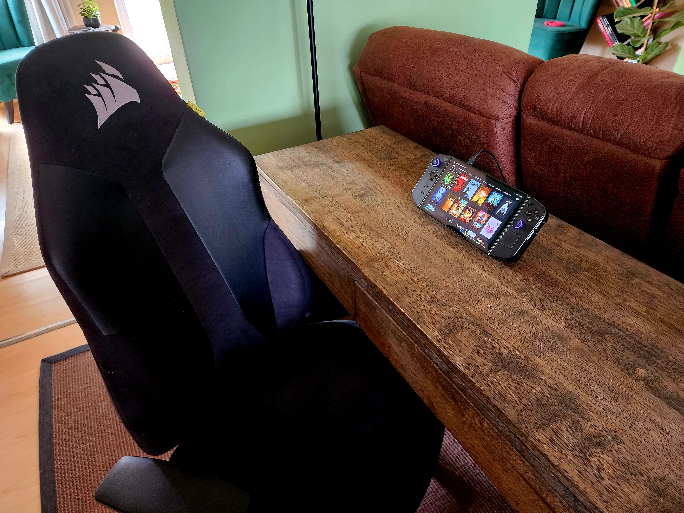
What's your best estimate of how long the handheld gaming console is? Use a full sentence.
The length of the handheld gaming console is about 27.8 cm.
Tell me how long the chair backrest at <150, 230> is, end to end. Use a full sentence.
The span of the chair backrest at <150, 230> along its longest direction is 72.8 cm.
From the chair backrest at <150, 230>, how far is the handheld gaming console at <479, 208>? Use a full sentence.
The chair backrest at <150, 230> and the handheld gaming console at <479, 208> sit about 68.9 cm from each other.
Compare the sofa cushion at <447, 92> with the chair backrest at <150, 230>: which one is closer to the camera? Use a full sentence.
In this photo, of the sofa cushion at <447, 92> and the chair backrest at <150, 230>, the one closer to the camera is the chair backrest.
